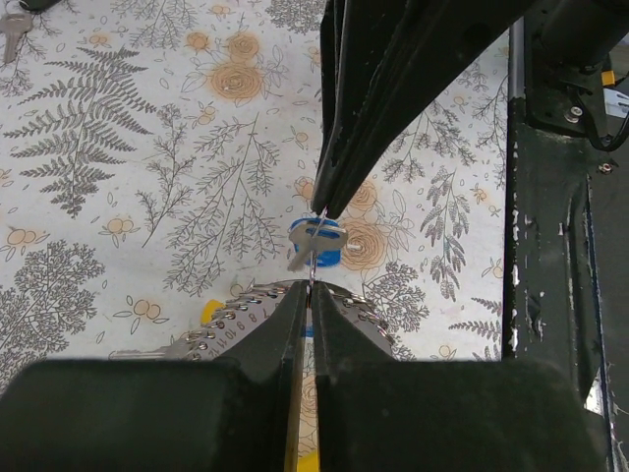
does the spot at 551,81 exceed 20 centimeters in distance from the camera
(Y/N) Y.
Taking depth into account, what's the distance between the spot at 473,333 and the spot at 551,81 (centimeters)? Roughly 25.2 centimeters.
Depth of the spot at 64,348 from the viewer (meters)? Roughly 0.219 meters.
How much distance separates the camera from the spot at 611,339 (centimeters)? Roughly 25.6 centimeters.
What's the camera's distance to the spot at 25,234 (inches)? Roughly 9.6 inches.
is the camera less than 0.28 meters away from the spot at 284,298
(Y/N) Y.
